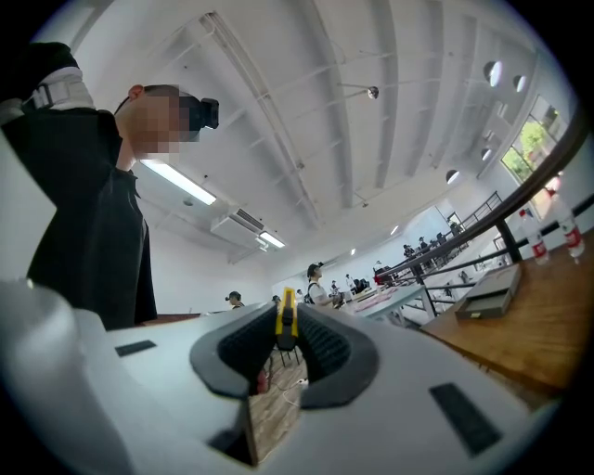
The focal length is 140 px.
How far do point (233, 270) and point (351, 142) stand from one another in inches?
181.86

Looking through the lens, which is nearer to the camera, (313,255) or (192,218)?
(192,218)

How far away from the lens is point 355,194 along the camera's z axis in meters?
4.442

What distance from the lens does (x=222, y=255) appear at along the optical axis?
391.5 cm

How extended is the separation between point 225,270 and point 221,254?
18.92 inches

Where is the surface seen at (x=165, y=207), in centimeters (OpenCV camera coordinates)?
(-245.0, -58.1, 215.3)

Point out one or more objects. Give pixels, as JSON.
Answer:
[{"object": "box", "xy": [494, 295]}]

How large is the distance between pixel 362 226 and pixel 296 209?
8.026ft

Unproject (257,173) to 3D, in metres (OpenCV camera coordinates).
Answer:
(-0.685, -1.252, 2.602)

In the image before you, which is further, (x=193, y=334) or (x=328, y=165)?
(x=328, y=165)

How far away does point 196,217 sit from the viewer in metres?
2.689

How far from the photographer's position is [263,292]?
489.5cm

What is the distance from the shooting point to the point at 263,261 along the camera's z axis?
18.224ft

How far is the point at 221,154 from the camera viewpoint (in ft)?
6.562

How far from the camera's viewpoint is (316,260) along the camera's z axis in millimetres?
4977

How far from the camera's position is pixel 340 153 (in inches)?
115.90

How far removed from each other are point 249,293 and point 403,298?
13.798 ft

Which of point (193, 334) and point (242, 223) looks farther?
point (242, 223)
